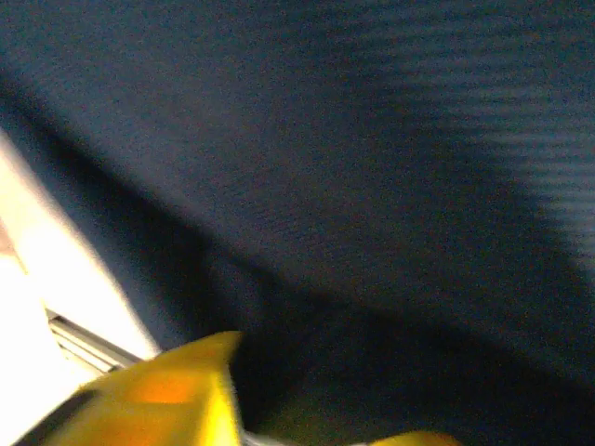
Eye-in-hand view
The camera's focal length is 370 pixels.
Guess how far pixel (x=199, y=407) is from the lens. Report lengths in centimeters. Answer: 6.4 centimeters.
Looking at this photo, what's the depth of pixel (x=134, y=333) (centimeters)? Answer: 36.0 centimeters.
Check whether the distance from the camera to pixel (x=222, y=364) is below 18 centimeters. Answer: Yes.
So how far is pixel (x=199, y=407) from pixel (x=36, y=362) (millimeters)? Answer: 686 millimeters.
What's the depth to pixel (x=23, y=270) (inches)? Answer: 22.2 inches.
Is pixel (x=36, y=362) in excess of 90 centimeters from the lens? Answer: No.
